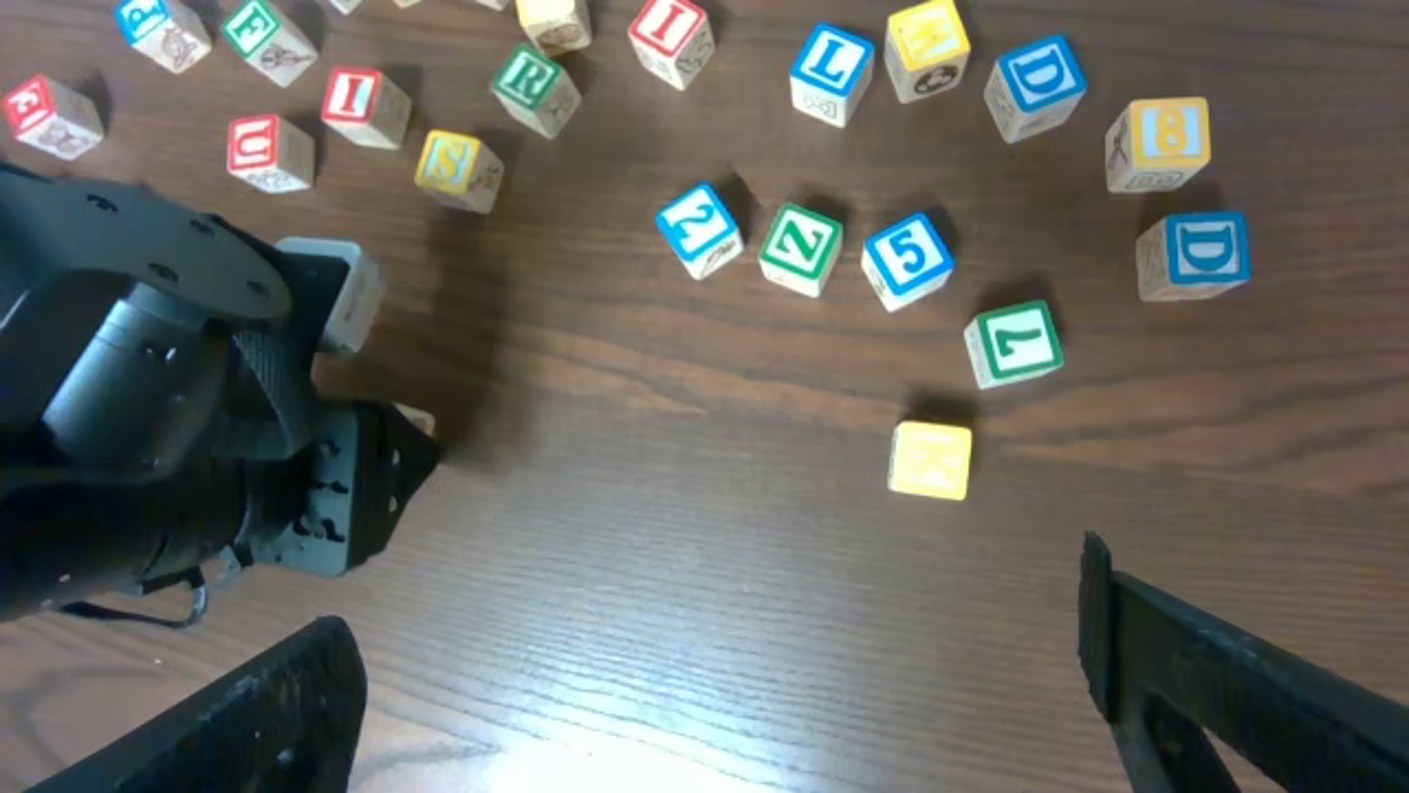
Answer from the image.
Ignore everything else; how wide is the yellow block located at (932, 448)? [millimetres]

32

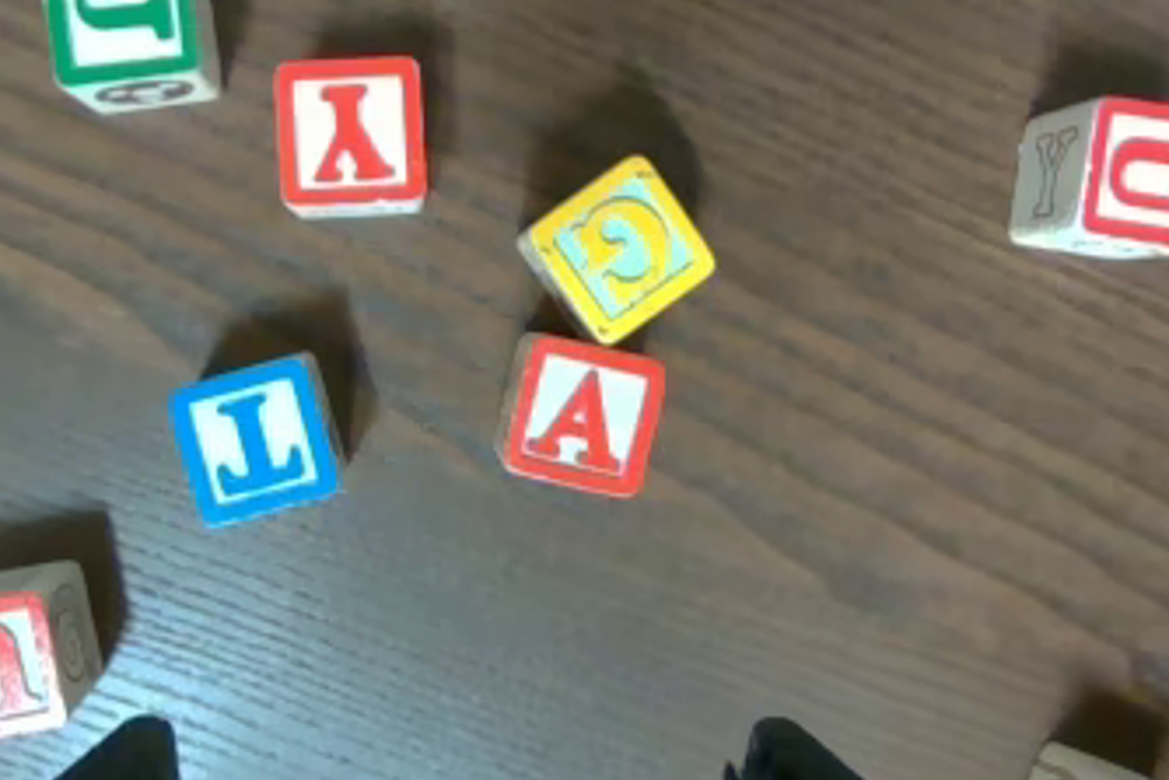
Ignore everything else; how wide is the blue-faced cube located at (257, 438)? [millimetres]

32

